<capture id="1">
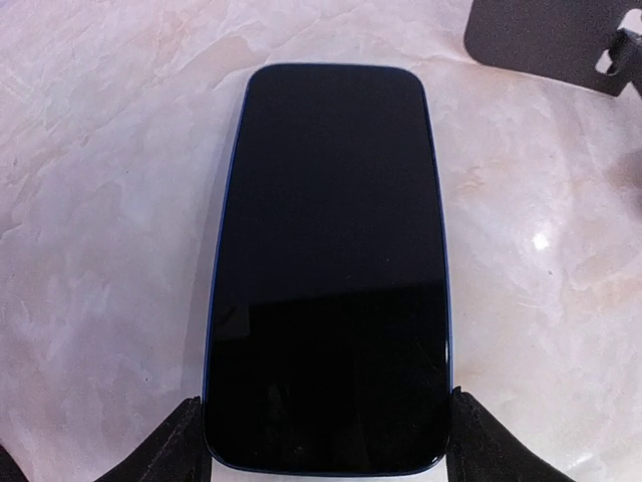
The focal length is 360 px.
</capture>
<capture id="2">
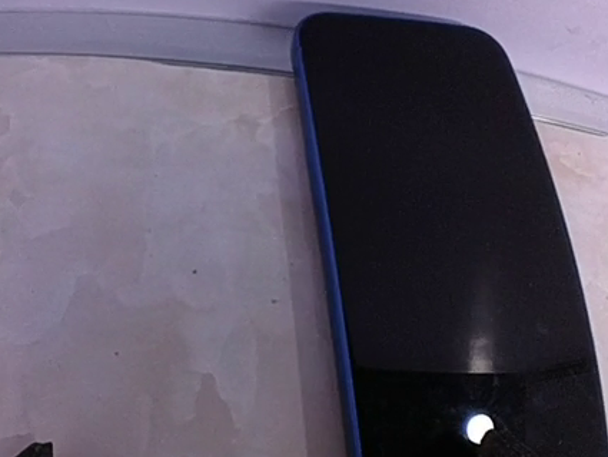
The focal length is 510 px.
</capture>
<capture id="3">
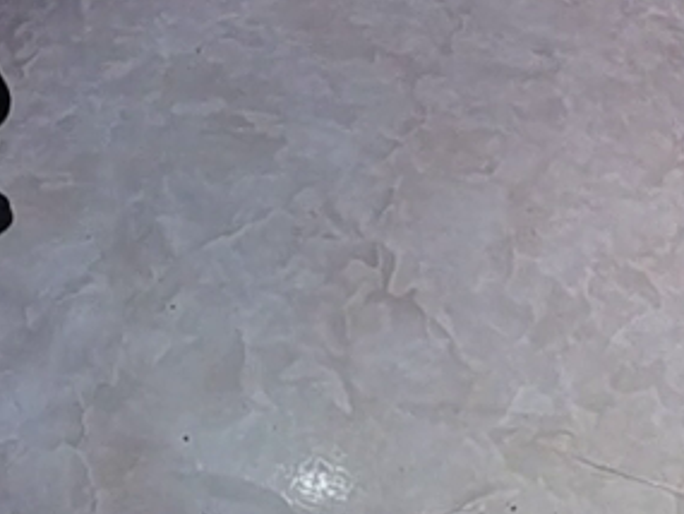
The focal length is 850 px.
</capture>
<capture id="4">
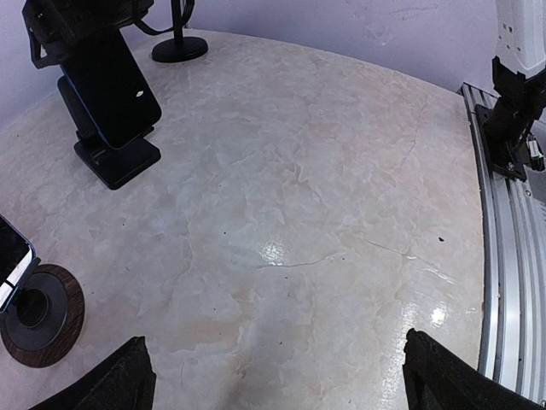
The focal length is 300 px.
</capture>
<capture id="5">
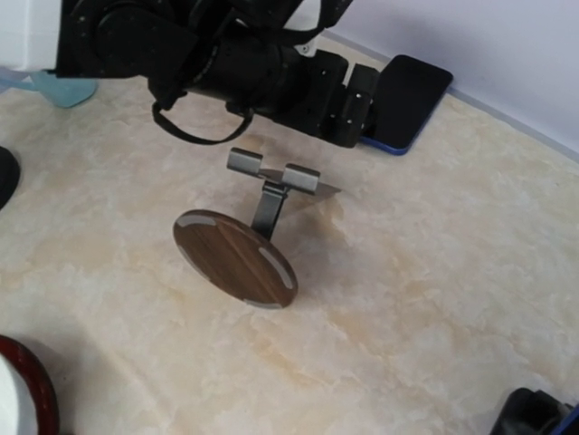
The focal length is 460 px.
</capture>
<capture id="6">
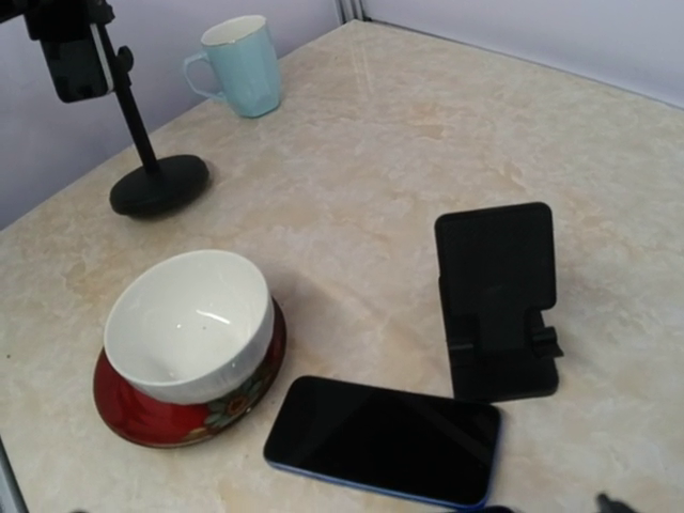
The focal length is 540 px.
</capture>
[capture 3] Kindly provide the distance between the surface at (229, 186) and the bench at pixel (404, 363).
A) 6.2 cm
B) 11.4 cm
B
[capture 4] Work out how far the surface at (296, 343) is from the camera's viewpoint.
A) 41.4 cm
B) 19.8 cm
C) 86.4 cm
B
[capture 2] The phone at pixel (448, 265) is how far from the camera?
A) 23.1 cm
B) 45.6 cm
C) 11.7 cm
C
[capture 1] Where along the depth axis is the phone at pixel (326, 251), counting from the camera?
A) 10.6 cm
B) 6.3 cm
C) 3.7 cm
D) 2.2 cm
A
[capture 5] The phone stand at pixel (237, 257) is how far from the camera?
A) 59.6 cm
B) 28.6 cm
B
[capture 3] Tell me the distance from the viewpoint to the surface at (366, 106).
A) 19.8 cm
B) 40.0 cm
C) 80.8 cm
B
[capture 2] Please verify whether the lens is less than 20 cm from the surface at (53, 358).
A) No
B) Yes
B
